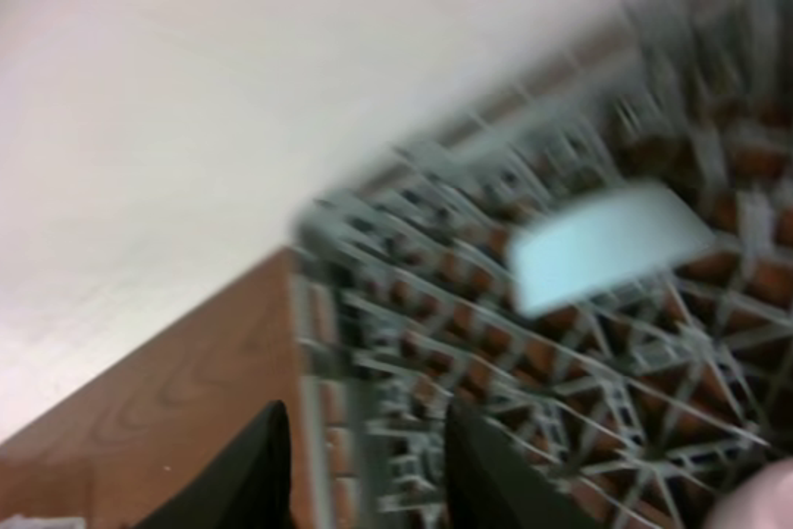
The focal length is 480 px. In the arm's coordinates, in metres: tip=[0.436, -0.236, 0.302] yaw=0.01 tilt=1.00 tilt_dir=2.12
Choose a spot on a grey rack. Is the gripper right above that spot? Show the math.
Grey rack: pixel (651, 390)
Going straight down, the gripper lands at: (639, 448)
Offset right in the picture ~ 0.013 m
Offset up in the picture ~ 0.037 m
Picture right, in the arm's axes = (cos(yaw), sin(yaw)) = (cos(0.01), sin(0.01)) = (1.000, 0.010)
Picture up, in the arm's axes = (-sin(yaw), cos(yaw)) = (-0.010, 1.000)
Move = offset right * picture right + offset up * picture up = 0.013 * (1.000, 0.010) + 0.037 * (-0.010, 1.000) = (0.013, 0.037) m
Goal = tip + move = (0.436, -0.236) + (0.013, 0.037) = (0.449, -0.199) m
Length of the move = sqrt(0.013**2 + 0.037**2) = 0.039 m
Lined up (within 0.02 m)? 0.039 >= 0.02, so no
